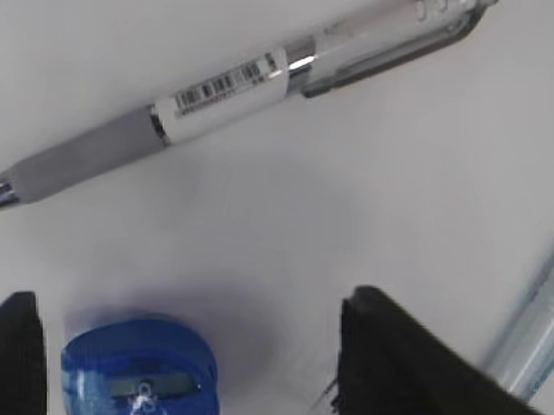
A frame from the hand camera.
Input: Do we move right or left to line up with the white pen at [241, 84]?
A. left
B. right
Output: B.
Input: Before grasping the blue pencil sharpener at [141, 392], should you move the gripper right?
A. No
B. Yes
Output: A.
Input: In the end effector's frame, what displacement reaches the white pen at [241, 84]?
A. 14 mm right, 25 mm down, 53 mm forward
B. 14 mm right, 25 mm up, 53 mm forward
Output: B.
